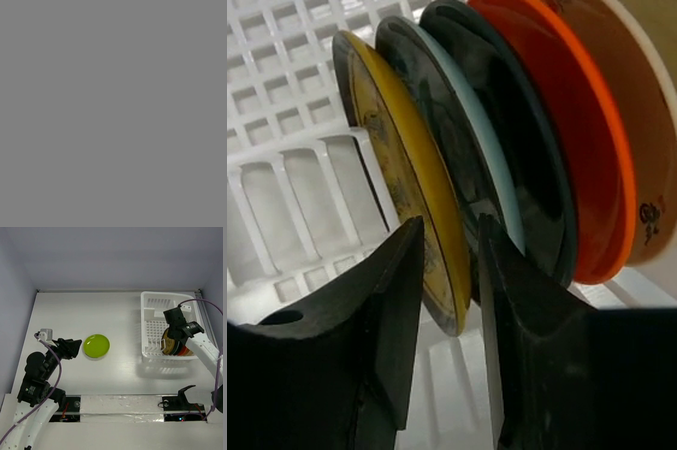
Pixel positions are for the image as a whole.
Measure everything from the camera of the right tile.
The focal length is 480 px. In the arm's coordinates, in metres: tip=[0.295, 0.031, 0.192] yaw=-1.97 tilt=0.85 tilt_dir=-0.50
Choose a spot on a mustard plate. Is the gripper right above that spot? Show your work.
Mustard plate: pixel (399, 138)
Where the gripper would land: (447, 218)
Offset right in the image ≈ -0.016 m
Offset up in the image ≈ 0.028 m
Image right, in the arm's axes = (cos(yaw), sin(yaw)) = (cos(-1.97), sin(-1.97)) = (-0.389, -0.921)
Image up, in the arm's axes = (-sin(yaw), cos(yaw)) = (0.921, -0.389)
Move = offset right * image right + offset up * image up = -0.016 * (-0.389, -0.921) + 0.028 * (0.921, -0.389) = (0.032, 0.004) m
New position = tip + move = (0.295, 0.031) + (0.032, 0.004) = (0.327, 0.035) m
Length of the move = sqrt(0.032^2 + 0.004^2) = 0.032 m
Lined up (within 0.02 m)? 0.032 >= 0.02, so no
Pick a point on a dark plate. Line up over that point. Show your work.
Dark plate: pixel (501, 113)
Where the gripper would land: (447, 218)
Offset right in the image ≈ 0.021 m
Offset up in the image ≈ 0.036 m
Image right, in the arm's axes = (cos(yaw), sin(yaw)) = (cos(-1.97), sin(-1.97)) = (-0.389, -0.921)
Image up, in the arm's axes = (-sin(yaw), cos(yaw)) = (0.921, -0.389)
Move = offset right * image right + offset up * image up = 0.021 * (-0.389, -0.921) + 0.036 * (0.921, -0.389) = (0.025, -0.033) m
New position = tip + move = (0.295, 0.031) + (0.025, -0.033) = (0.320, -0.002) m
Length of the move = sqrt(0.025^2 + (-0.033)^2) = 0.041 m
Lined up before moving (within 0.02 m)? 0.041 >= 0.02, so no
